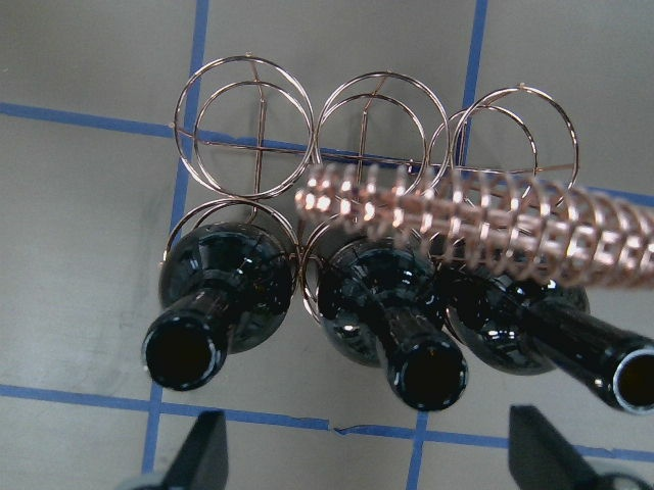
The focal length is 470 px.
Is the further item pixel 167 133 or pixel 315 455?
pixel 315 455

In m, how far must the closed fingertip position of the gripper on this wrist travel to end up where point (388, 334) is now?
0.039

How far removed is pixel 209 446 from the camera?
12.5cm

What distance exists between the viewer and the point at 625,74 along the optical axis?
1.366ft

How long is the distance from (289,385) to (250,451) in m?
0.069

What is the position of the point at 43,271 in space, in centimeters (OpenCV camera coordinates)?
(-24.5, 2.5, 39.8)

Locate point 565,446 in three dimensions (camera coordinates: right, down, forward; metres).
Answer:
(0.058, 0.052, 0.118)

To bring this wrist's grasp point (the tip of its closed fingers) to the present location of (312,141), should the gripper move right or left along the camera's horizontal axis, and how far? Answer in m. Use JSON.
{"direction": "left", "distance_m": 0.027}

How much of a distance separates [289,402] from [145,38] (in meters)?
0.334

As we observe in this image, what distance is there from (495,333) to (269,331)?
0.122 m

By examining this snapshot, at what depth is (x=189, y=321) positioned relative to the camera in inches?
6.25

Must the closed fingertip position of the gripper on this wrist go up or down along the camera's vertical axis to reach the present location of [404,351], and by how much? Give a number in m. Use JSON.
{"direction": "up", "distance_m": 0.021}

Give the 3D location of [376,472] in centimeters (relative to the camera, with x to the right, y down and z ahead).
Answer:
(3.9, 20.9, 42.8)

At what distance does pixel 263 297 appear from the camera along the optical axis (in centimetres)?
24.0

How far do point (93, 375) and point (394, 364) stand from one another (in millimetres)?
339

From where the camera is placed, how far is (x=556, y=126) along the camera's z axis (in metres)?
0.416

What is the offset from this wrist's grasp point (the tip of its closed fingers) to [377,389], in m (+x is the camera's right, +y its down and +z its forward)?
(0.029, 0.072, 0.263)

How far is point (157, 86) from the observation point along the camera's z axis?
39.4 centimetres

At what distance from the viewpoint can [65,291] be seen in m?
0.401

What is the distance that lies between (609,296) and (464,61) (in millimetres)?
250

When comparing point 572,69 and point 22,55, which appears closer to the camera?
point 22,55

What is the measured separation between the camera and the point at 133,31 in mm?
390

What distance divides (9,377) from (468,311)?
0.386 m

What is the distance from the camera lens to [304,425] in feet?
1.380

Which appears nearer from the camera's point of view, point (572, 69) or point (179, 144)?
point (179, 144)
